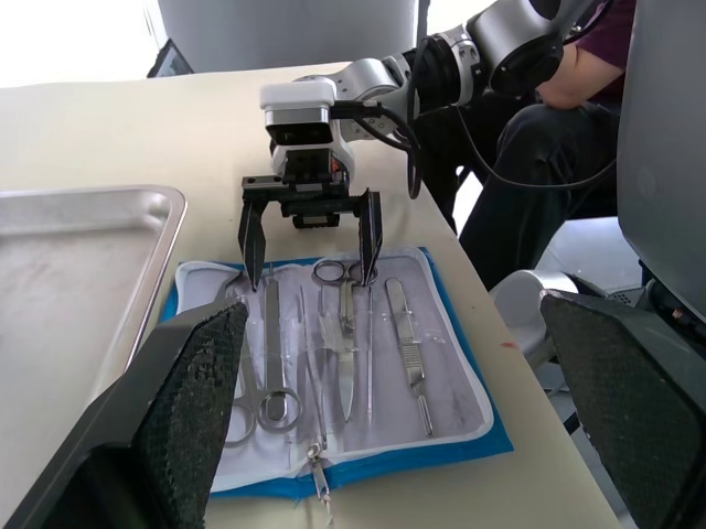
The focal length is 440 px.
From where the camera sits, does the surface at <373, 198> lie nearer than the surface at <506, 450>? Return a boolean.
false
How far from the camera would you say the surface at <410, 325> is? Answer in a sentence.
Seen from the camera, the surface at <410, 325> lies at a depth of 27.1 centimetres.
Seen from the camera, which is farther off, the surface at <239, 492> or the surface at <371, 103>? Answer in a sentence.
Checking the surface at <239, 492> against the surface at <371, 103>, the farther from the camera turns out to be the surface at <371, 103>.
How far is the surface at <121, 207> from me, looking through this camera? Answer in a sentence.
Seen from the camera, the surface at <121, 207> lies at a depth of 35.9 centimetres.
